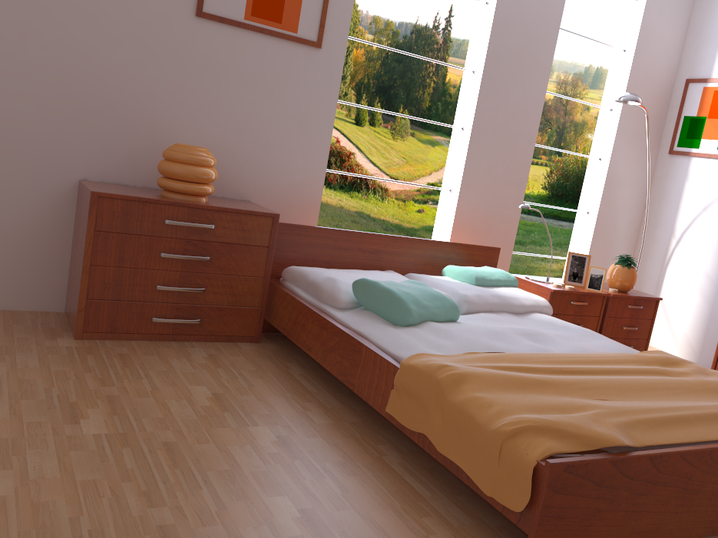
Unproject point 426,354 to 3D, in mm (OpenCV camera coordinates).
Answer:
(229, 288, 2301)

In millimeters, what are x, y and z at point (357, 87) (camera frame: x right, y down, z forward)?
(-13, -1569, 5860)

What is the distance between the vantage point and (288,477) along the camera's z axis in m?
1.97

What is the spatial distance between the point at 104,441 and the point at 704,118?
13.8 feet

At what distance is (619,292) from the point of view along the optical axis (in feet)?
13.1

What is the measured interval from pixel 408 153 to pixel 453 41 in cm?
108

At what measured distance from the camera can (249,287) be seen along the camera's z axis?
314 centimetres

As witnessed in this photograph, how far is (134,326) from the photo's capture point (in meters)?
2.93

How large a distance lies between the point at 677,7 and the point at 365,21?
2.44 meters

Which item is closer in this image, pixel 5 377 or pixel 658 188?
pixel 5 377

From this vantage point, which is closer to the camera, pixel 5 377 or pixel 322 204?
pixel 5 377

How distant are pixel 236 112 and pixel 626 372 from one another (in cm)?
213

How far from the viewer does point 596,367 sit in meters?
2.45

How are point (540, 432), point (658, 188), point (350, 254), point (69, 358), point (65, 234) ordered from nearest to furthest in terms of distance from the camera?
point (540, 432) < point (69, 358) < point (65, 234) < point (350, 254) < point (658, 188)

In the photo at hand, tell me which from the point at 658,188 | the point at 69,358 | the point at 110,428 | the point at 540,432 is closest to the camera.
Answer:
the point at 540,432

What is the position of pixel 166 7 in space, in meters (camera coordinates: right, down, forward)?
(-0.87, -1.18, 3.08)

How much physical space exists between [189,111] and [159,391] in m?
1.43

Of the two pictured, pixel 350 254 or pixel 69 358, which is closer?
pixel 69 358

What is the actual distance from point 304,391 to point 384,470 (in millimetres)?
660

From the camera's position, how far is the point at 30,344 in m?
2.68

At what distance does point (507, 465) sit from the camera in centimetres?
175

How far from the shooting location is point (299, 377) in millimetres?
2843

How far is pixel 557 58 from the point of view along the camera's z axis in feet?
20.6
